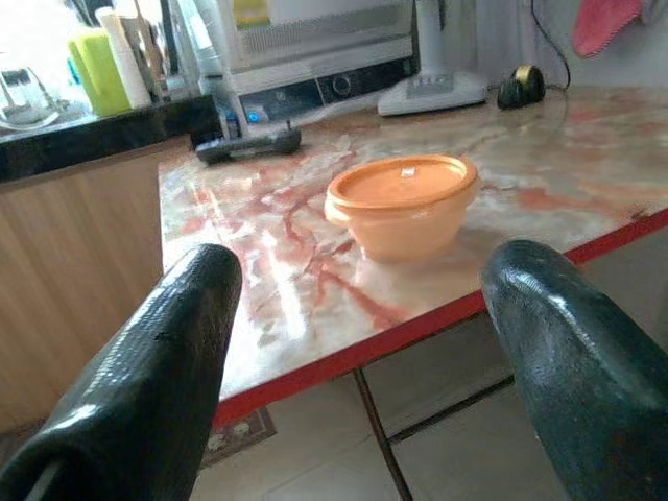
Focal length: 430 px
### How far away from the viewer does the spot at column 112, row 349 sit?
The camera is 64 millimeters from the spot at column 112, row 349.

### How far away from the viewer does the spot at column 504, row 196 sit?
The camera is 436 millimeters from the spot at column 504, row 196.

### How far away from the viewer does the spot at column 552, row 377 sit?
The camera is 74 millimeters from the spot at column 552, row 377.

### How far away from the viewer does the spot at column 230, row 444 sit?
The camera is 1157 millimeters from the spot at column 230, row 444.

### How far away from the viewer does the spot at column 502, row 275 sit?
The camera is 93 millimeters from the spot at column 502, row 275.

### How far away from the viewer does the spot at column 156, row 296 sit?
The camera is 77 millimeters from the spot at column 156, row 296.

